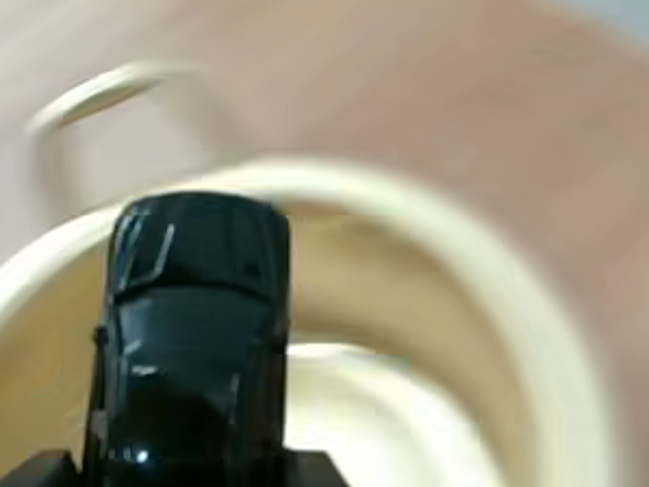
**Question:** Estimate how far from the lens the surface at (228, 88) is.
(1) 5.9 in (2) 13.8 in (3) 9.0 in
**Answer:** 2

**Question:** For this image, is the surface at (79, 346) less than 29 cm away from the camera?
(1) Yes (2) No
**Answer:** 1

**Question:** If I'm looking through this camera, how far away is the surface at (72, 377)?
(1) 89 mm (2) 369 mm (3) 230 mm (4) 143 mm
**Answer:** 3

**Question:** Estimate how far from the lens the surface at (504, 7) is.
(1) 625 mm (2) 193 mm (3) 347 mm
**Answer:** 3

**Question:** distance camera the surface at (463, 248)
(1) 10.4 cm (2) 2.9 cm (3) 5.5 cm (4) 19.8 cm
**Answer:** 4

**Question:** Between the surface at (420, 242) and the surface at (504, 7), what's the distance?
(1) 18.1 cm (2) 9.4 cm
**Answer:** 1

